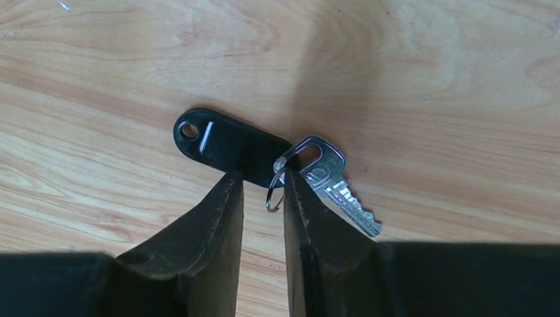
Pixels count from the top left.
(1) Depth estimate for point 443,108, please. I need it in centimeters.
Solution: Around 13.3 cm
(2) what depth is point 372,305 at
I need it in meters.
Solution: Around 0.039 m
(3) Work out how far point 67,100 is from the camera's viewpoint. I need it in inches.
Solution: Around 6.0 in
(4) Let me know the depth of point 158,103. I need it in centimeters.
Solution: Around 14.7 cm
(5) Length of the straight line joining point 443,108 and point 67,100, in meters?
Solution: Around 0.138 m
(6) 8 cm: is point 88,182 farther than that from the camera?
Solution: Yep
